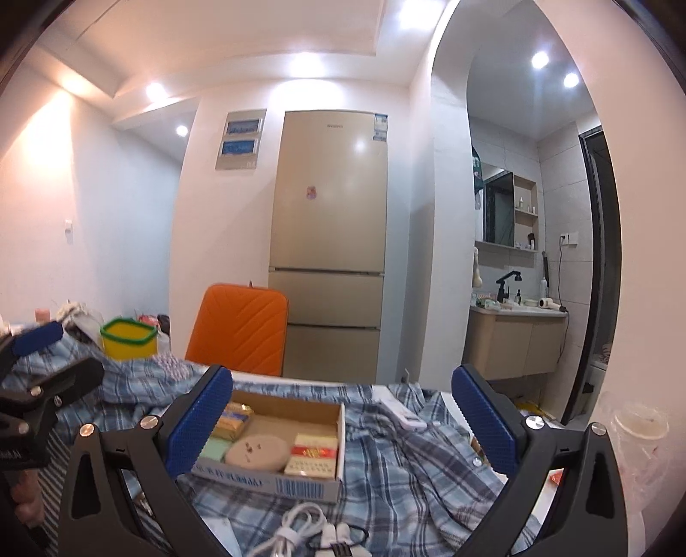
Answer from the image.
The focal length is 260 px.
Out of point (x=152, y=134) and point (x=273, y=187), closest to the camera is point (x=273, y=187).
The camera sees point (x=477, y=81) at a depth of one hundred twenty-one centimetres.
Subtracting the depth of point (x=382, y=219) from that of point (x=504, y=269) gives fifty-four centimetres.
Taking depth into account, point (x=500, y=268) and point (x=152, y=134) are three hundred seventy centimetres apart.
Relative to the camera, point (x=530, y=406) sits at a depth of one hundred fifty-three centimetres.
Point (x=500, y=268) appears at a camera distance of one hundred sixty-eight centimetres.
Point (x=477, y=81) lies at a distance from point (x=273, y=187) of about one hundred sixty-four centimetres.
